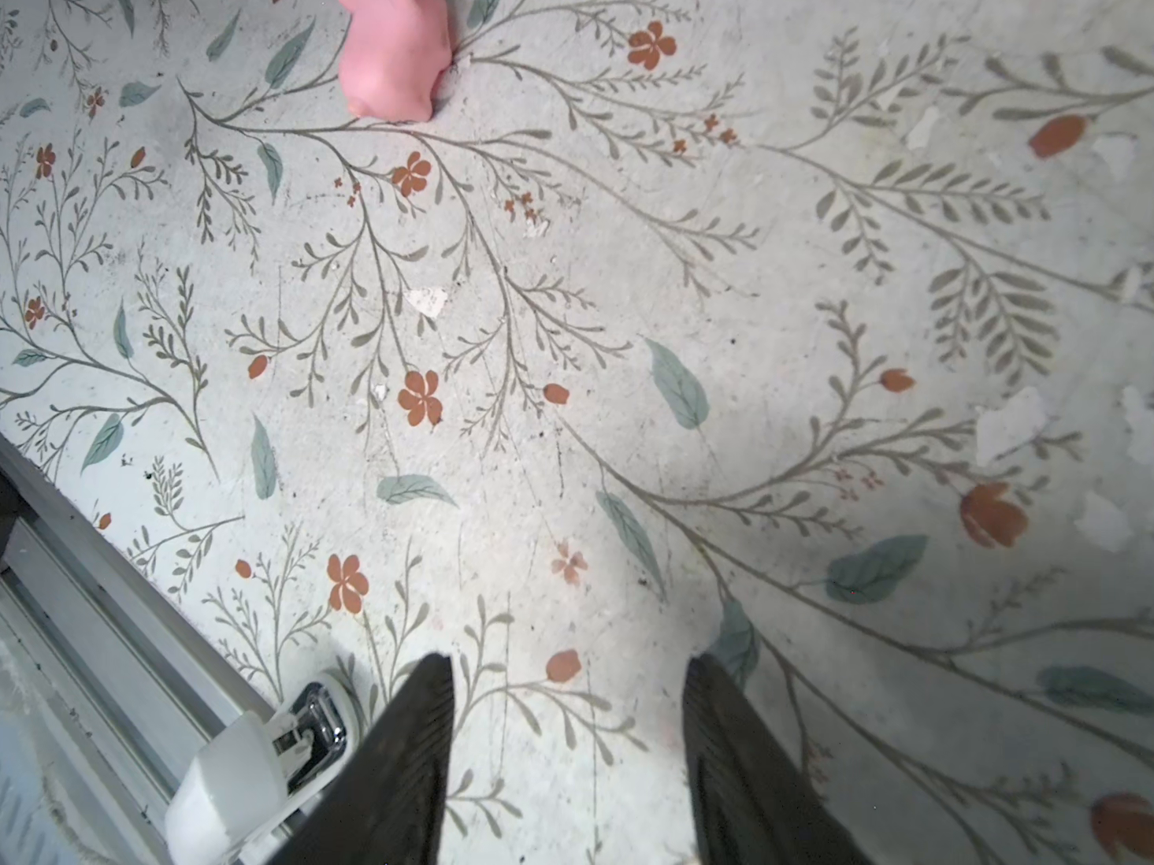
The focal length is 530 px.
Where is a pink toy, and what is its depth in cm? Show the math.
Location: (395, 59)
Endpoints: (341, 52), (450, 45)
Size in pixels = √((450 − 341)² + (52 − 45)²) = 109 px
True size ≈ 3.4 cm
Depth = focal length × true size ÷ size in pixels = 530 × 3.4 ÷ 109 = 16.5 cm
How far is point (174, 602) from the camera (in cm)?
20.7
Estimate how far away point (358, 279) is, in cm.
19.0
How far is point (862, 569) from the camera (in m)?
0.122
